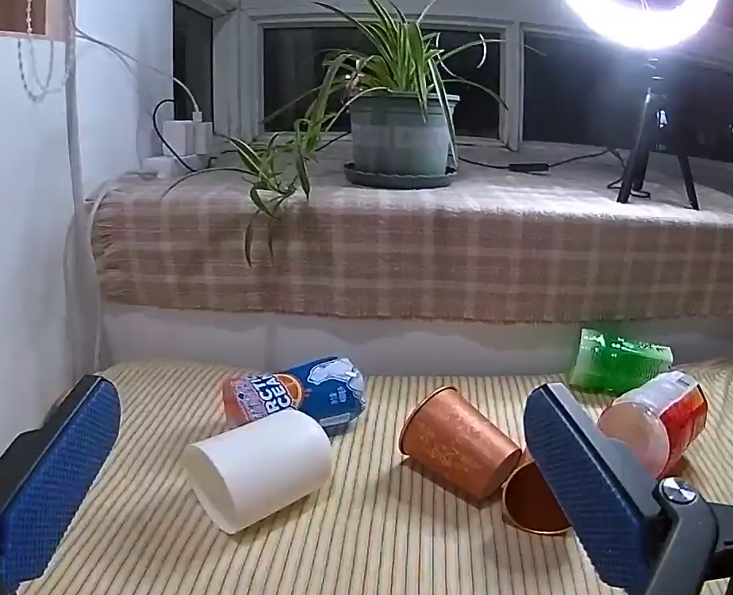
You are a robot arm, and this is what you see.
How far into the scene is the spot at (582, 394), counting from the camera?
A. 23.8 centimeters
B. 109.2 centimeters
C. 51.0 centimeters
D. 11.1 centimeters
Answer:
C. 51.0 centimeters
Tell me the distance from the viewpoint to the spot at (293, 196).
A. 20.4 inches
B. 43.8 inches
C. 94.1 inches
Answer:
A. 20.4 inches
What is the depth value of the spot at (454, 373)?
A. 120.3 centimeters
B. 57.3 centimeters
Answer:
B. 57.3 centimeters
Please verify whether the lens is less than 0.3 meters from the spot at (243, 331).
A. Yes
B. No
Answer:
B. No
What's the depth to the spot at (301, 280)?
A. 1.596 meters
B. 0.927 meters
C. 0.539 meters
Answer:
C. 0.539 meters
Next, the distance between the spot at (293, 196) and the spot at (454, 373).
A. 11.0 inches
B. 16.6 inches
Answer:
A. 11.0 inches
